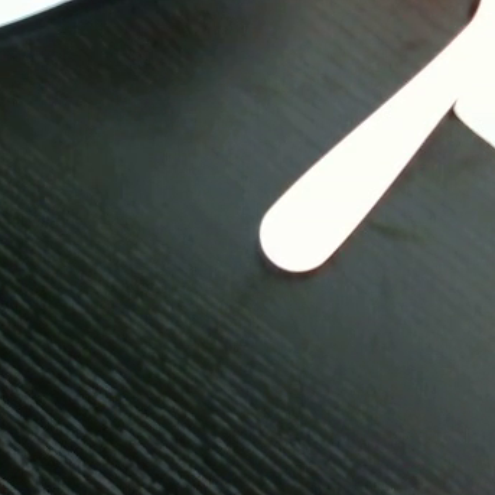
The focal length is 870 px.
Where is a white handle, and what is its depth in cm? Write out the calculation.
Location: (303, 228)
Opposite edges: (356, 128), (400, 172)
Span in the image = √((400 − 356)² + (172 − 128)²) = 62 px
Real span ≈ 1.9 cm
Depth = focal length × real span ÷ span in the image = 870 × 1.9 ÷ 62 = 26.7 cm
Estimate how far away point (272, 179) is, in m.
0.274
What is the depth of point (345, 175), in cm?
27.1
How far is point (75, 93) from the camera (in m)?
0.282
